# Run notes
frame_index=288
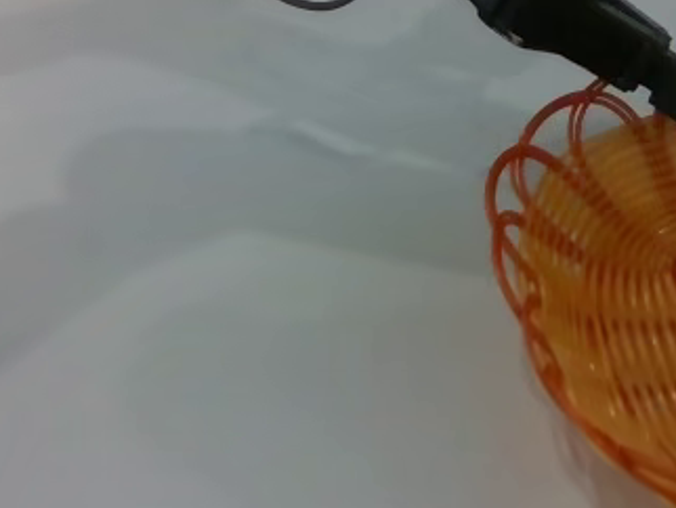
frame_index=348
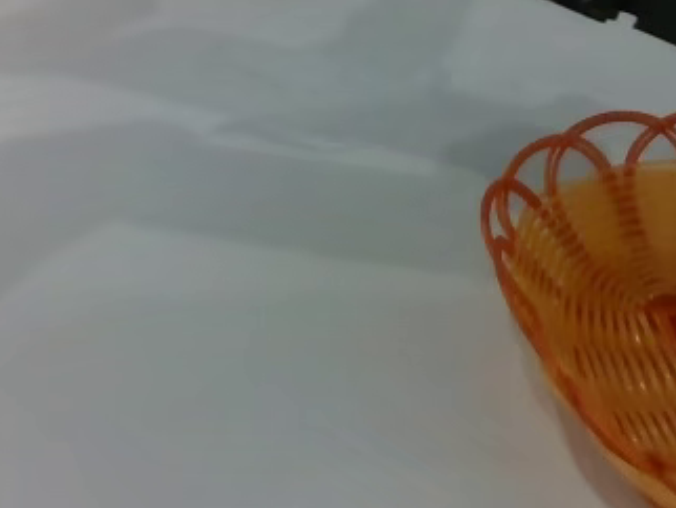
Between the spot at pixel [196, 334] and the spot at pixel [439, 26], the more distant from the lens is the spot at pixel [439, 26].
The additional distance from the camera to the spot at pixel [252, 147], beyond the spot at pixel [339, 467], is 155 mm.
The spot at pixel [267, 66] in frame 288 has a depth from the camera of 560 mm.
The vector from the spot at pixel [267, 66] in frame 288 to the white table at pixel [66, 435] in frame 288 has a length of 240 mm.
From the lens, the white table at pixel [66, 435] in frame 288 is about 367 mm away.
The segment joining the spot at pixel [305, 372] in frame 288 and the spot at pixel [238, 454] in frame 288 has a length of 39 mm.
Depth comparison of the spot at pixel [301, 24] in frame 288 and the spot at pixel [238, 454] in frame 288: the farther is the spot at pixel [301, 24] in frame 288.
